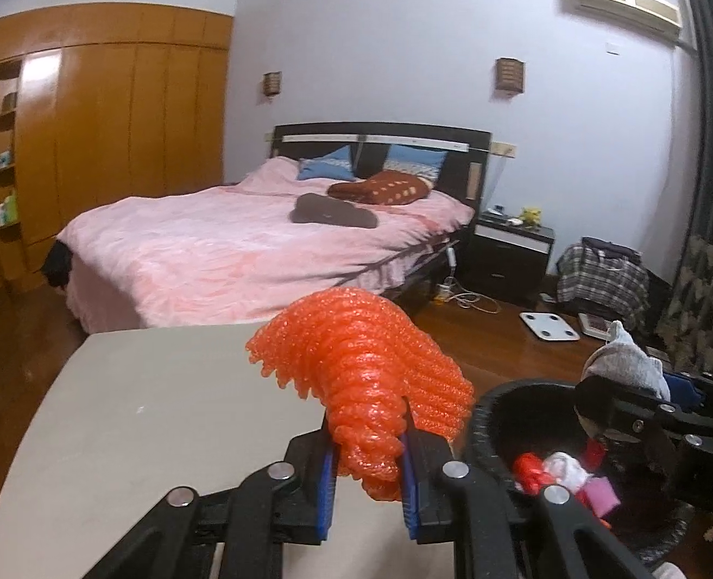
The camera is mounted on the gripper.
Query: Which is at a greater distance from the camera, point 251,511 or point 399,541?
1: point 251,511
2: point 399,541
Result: 2
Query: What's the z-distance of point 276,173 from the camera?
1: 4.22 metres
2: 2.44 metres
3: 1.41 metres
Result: 2
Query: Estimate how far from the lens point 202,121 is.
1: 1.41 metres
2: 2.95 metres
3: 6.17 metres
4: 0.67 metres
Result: 2
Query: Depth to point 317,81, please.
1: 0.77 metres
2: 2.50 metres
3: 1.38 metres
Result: 2
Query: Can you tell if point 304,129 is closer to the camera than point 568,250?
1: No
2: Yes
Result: 1
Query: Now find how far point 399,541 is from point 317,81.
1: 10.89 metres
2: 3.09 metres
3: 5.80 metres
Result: 2
